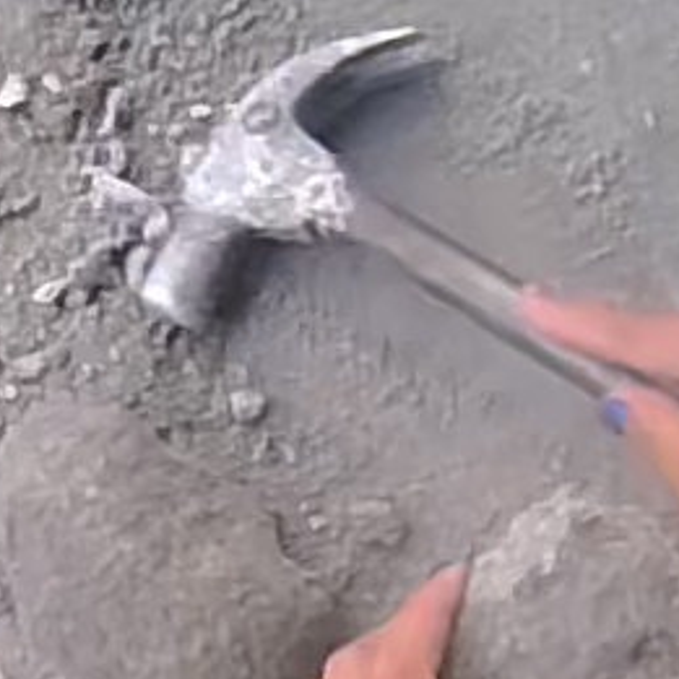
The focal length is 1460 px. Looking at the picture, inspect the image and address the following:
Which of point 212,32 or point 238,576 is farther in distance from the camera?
point 212,32

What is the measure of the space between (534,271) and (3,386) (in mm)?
193

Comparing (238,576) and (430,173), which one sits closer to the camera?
(238,576)

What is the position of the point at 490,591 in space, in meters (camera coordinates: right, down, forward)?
(0.041, 0.069, 0.399)

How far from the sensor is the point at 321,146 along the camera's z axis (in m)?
0.495

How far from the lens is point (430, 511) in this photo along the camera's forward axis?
501 millimetres

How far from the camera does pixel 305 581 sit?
480 millimetres

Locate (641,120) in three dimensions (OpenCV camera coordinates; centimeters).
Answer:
(10.3, -7.4, 50.5)

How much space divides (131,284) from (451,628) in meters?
0.185

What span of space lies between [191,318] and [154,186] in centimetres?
5.6

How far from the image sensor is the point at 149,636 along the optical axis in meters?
0.462

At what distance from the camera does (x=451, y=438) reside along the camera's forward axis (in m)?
0.504

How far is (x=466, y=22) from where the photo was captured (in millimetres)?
515

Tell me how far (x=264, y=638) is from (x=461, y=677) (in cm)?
9.0

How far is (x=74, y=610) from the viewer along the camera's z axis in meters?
0.468

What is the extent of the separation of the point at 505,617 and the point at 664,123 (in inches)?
7.74

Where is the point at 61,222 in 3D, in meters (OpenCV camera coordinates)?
(-0.100, -0.042, 0.528)

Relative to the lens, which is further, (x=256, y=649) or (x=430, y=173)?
(x=430, y=173)

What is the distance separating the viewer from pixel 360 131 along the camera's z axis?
0.512m

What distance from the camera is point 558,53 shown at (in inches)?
20.08

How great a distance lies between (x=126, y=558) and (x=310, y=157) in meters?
0.146
